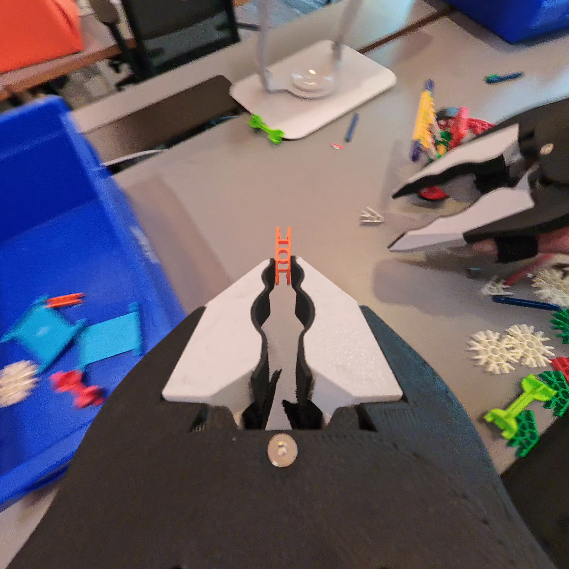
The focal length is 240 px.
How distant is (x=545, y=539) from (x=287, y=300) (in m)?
0.243

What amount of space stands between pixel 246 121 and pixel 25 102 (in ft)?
5.820

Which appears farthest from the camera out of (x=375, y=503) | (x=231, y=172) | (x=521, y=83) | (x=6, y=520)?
(x=521, y=83)

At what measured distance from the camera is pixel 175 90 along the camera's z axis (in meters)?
0.396

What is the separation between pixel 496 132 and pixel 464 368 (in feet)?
0.658

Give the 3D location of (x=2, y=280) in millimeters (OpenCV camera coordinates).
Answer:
(-318, -5, 270)

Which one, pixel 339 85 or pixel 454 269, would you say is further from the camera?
pixel 339 85

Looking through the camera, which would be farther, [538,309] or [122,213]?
[538,309]

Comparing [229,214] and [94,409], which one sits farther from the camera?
[229,214]

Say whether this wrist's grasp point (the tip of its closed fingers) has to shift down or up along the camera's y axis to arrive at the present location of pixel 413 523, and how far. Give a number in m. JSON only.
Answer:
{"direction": "down", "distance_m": 0.056}

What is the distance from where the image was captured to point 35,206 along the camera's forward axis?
0.280m

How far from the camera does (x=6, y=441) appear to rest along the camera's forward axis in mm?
207

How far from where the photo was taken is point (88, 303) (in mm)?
255

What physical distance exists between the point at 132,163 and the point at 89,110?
15.1 centimetres

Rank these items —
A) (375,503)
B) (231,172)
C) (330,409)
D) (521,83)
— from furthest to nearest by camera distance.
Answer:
1. (521,83)
2. (231,172)
3. (330,409)
4. (375,503)

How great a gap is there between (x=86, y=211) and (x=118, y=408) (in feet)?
1.126

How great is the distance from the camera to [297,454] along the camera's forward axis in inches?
1.93

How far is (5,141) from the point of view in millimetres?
230

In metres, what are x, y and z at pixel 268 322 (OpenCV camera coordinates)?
(-0.016, 0.039, 0.240)

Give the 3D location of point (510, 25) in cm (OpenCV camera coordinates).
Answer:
(36.5, -41.9, 38.6)

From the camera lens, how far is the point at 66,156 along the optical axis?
0.262 metres

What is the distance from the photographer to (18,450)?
0.205m

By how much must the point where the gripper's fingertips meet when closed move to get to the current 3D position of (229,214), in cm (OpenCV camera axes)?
(-6.7, -7.1, 14.2)

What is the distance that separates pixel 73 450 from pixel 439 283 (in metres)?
0.332

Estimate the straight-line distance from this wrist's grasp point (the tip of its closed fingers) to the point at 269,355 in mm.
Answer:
114

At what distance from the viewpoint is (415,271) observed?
253 mm

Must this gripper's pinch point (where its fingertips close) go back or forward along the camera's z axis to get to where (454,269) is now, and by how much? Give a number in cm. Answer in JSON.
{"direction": "forward", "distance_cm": 10.0}
